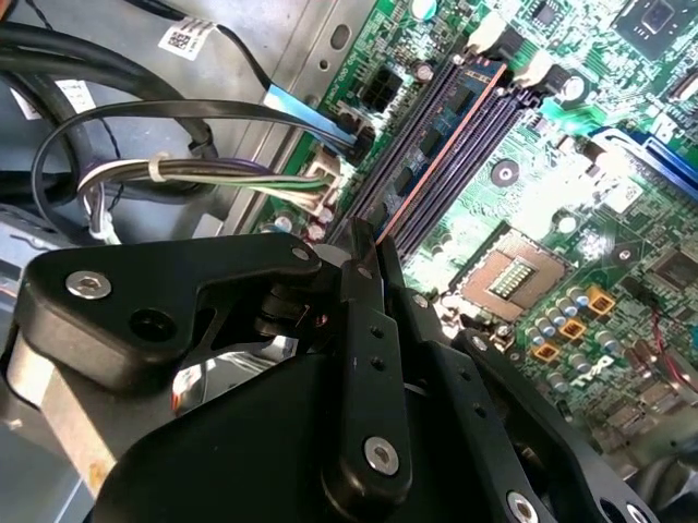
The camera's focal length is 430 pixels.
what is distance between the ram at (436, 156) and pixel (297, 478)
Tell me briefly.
13.1 cm or so.
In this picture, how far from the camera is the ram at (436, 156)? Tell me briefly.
Around 16.4 cm.
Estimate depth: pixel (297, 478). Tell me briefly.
It's roughly 6.1 cm from the lens.
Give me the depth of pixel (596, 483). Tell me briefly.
8.0 cm from the camera.
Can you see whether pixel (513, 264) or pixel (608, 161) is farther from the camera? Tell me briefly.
That would be pixel (513, 264).
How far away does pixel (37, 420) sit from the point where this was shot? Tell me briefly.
That's 7.1 cm.
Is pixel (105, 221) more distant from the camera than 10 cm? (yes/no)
Yes.
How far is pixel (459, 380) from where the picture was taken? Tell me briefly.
About 8.8 cm from the camera.
